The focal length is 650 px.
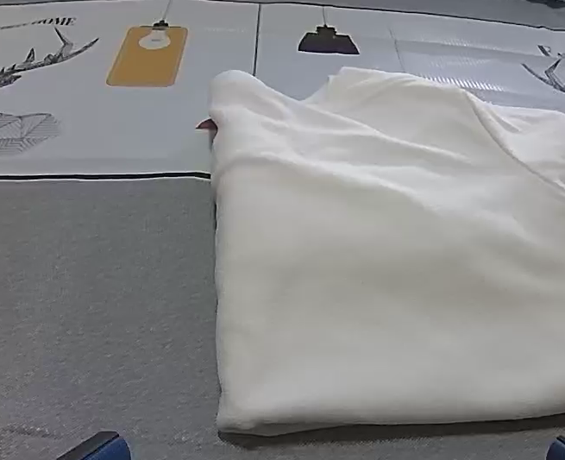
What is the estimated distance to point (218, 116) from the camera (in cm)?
43.7

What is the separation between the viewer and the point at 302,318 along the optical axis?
0.319 metres

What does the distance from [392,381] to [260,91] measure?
240 millimetres

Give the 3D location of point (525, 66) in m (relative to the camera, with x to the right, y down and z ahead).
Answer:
(0.250, -0.176, 0.626)

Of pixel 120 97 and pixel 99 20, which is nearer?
pixel 120 97

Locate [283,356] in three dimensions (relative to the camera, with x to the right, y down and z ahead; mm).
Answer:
(0, 61, 307)

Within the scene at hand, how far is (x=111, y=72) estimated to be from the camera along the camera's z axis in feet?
1.841

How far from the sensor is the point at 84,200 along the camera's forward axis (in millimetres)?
426

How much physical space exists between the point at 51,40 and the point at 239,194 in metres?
0.368

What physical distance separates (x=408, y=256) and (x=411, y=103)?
0.150 metres

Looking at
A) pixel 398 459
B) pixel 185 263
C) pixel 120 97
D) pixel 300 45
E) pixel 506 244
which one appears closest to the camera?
pixel 398 459

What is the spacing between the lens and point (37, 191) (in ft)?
1.422

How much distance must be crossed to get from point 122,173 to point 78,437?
0.211 meters

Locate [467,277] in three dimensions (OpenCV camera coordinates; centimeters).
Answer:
(9.8, 2.4, 32.9)

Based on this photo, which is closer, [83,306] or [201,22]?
[83,306]

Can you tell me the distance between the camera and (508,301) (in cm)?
32.3

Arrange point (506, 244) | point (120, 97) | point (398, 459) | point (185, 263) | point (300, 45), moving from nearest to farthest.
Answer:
1. point (398, 459)
2. point (506, 244)
3. point (185, 263)
4. point (120, 97)
5. point (300, 45)

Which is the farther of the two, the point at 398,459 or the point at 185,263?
the point at 185,263

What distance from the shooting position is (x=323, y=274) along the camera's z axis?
0.331 metres

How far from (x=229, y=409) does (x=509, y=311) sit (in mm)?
152

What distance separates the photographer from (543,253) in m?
0.337

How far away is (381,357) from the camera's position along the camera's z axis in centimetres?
30.9

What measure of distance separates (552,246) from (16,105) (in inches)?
17.23
